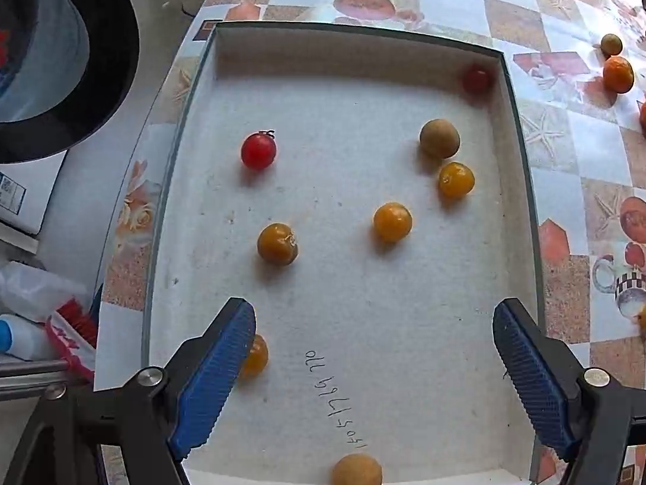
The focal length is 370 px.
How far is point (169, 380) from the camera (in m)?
0.07
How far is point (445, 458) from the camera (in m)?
0.17
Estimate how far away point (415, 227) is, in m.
0.22
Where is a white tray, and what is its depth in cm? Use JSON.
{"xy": [378, 341], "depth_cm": 19.2}
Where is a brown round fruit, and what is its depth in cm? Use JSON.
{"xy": [355, 474], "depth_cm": 14.5}
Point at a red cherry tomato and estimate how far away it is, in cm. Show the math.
Location: (259, 148)
Opposite edges: (258, 131), (258, 170)
Span in the image = 170 − 131 = 39 px
Real span ≈ 2.3 cm
Distance = focal length × real span ÷ span in the image = 370 × 2.3 ÷ 39 = 21.8 cm
